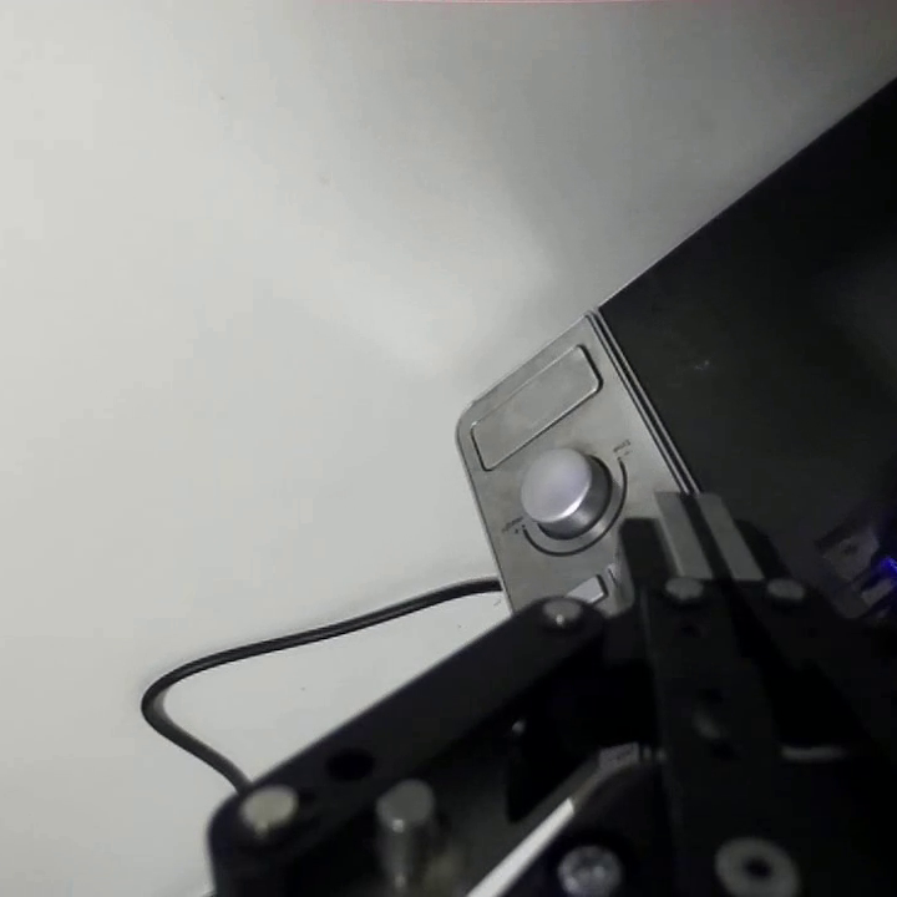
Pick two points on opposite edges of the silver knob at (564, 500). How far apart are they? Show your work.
Physical span ≈ 3.2 cm
Edges: (546, 537), (588, 455)
Span in the image = √((588 − 546)² + (537 − 455)²) = 92 px
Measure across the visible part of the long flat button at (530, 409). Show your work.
Physical span ≈ 5.8 cm
Edges: (478, 449), (592, 363)
Span in the image = √((592 − 478)² + (449 − 363)²) = 143 px
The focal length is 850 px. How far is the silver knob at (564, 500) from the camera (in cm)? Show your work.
Distance = focal length × physical span ÷ span in the image = 850 × 3.2 ÷ 92 = 29.6 cm
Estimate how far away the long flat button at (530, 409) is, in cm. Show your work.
Distance = focal length × physical span ÷ span in the image = 850 × 5.8 ÷ 143 = 34.5 cm
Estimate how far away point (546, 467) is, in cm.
30.8
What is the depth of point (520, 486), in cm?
32.6
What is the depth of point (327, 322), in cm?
33.2
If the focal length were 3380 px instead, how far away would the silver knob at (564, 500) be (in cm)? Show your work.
Distance = focal length × physical span ÷ span in the image = 3380 × 3.2 ÷ 92 = 117.6 cm
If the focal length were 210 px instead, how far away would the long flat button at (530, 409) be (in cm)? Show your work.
Distance = focal length × physical span ÷ span in the image = 210 × 5.8 ÷ 143 = 8.5 cm
